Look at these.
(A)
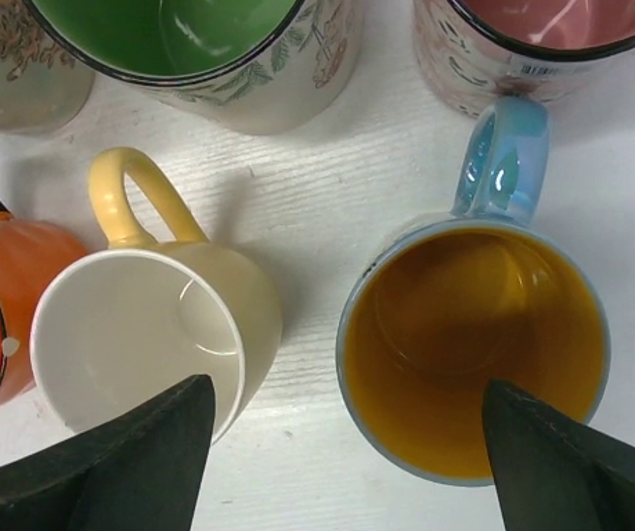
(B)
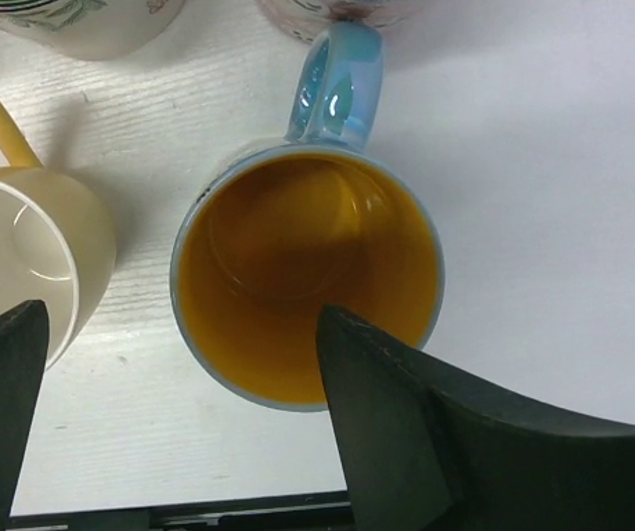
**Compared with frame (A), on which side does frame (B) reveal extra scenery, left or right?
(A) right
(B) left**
A

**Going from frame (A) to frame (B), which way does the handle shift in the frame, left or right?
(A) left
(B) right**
A

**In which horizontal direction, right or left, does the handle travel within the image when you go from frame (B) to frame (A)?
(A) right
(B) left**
A

